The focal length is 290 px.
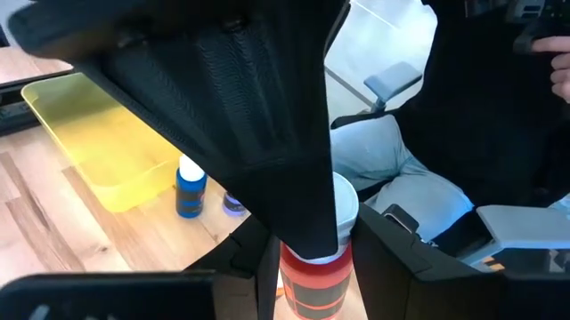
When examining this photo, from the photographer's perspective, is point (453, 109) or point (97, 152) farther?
point (453, 109)

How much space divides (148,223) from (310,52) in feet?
1.16

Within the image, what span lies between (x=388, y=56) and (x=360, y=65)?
244 mm

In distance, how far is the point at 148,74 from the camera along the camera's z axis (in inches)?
2.15

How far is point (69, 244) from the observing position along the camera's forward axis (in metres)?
0.31

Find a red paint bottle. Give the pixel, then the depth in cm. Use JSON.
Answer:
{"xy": [317, 272], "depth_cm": 10.1}

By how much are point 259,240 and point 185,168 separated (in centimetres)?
25.1

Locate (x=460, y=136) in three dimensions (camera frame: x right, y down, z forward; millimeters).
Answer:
(458, -70, 761)

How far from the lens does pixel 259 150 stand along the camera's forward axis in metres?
0.06

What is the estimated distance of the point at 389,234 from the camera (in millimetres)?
77

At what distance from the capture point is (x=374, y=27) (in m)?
2.42

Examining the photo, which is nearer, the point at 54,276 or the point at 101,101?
the point at 54,276

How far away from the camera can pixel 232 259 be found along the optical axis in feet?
0.21

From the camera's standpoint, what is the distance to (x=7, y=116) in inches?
14.03

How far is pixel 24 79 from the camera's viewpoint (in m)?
0.40

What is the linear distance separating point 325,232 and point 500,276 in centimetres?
4.5

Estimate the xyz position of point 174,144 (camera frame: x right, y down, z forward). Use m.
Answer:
(-0.025, -0.004, 0.063)

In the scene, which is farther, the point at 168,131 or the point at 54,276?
the point at 168,131
